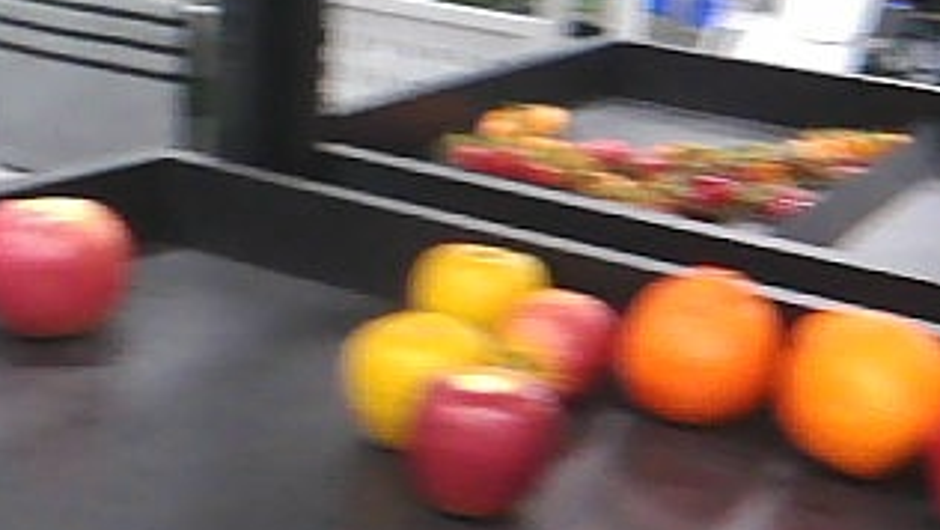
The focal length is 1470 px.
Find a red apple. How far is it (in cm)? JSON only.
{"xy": [489, 430], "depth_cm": 73.7}
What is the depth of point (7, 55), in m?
2.252
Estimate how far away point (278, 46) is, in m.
1.139
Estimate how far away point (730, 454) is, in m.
0.881
